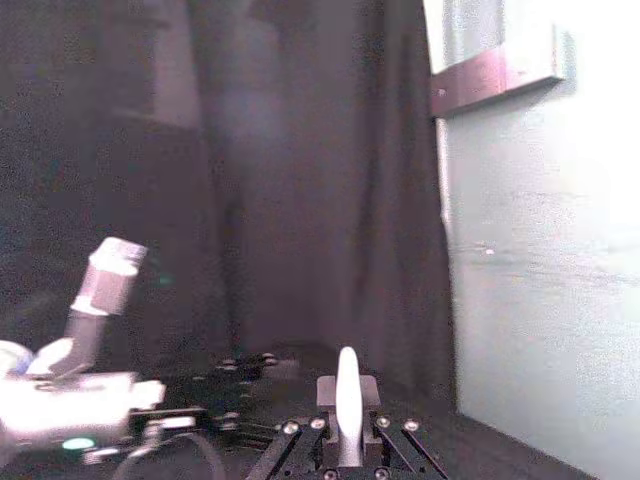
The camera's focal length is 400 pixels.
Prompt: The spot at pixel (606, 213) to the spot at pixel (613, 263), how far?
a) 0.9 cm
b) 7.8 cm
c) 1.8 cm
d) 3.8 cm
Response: b

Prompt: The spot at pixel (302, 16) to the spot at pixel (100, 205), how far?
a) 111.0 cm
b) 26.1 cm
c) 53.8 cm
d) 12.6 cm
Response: c

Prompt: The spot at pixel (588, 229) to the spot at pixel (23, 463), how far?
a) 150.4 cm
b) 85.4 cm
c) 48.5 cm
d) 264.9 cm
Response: b

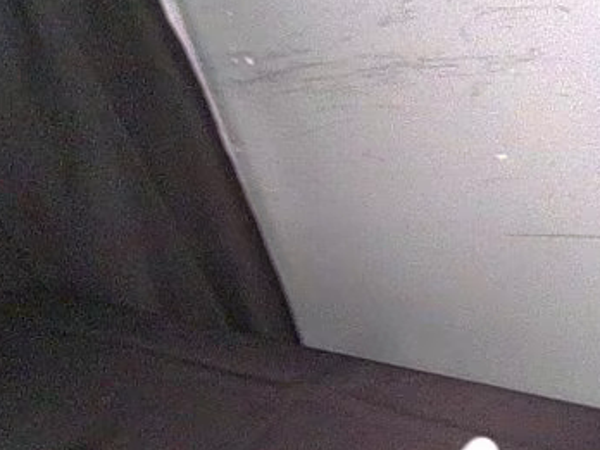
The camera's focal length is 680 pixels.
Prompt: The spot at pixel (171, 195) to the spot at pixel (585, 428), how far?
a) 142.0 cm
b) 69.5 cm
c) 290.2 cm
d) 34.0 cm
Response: b

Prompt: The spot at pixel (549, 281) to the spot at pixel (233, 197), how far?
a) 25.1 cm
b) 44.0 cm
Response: b

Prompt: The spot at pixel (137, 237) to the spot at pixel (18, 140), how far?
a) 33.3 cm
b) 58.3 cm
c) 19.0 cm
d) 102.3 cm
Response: c

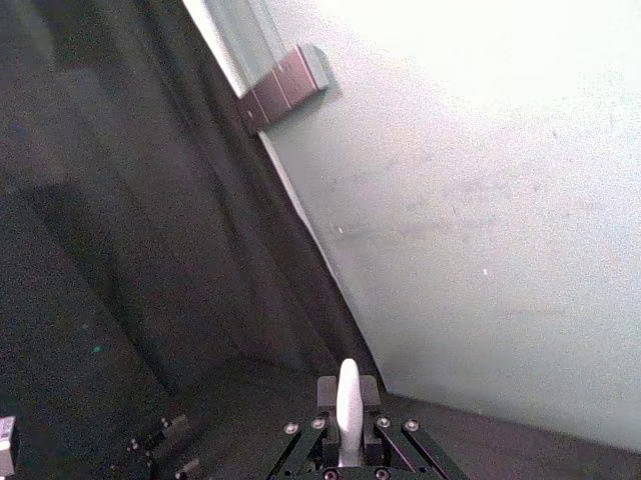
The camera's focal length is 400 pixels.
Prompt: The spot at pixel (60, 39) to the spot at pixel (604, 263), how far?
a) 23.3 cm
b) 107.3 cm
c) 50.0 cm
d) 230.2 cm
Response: b

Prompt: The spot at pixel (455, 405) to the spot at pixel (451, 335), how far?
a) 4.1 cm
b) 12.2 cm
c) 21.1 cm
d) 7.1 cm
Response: c

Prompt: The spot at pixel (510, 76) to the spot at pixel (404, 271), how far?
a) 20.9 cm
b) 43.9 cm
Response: b

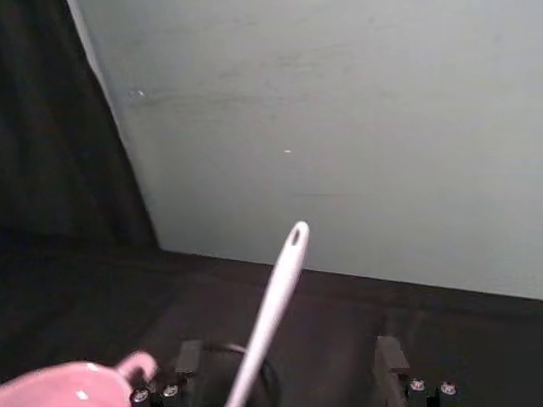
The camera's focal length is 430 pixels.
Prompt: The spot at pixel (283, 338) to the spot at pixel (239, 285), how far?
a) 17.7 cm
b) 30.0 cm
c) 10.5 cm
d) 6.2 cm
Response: c

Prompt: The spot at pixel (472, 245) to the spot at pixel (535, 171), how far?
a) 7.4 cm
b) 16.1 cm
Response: b

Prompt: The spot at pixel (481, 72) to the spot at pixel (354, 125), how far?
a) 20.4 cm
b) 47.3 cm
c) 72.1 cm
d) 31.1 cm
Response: a

